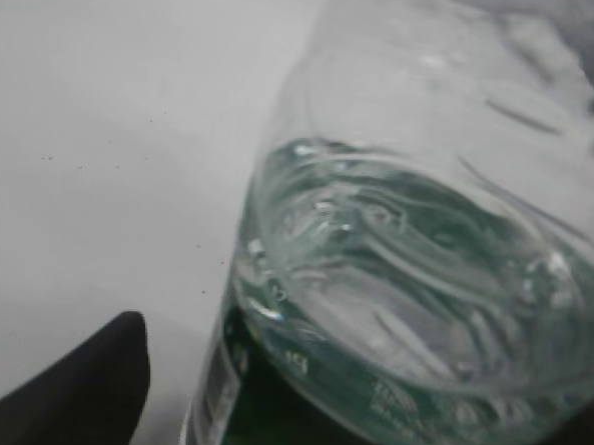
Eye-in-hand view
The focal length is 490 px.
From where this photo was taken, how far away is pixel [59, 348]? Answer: From the viewpoint of this photo, pixel [59, 348] is 14.1 cm away.
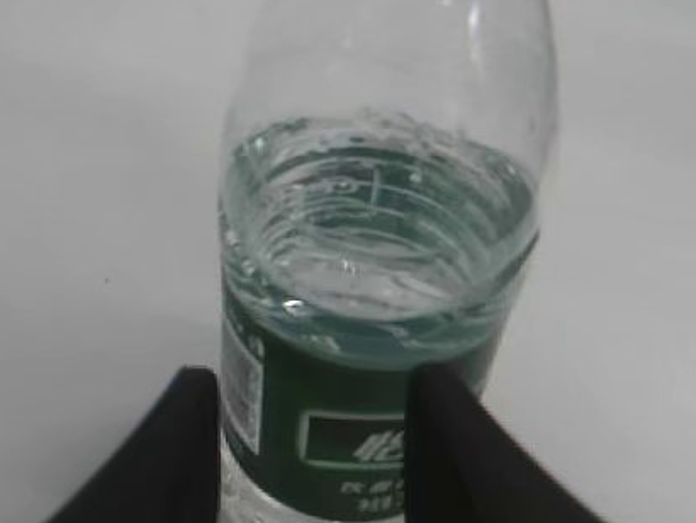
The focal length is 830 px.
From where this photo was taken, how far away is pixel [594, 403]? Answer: From the viewpoint of this photo, pixel [594, 403] is 24.3 cm away.
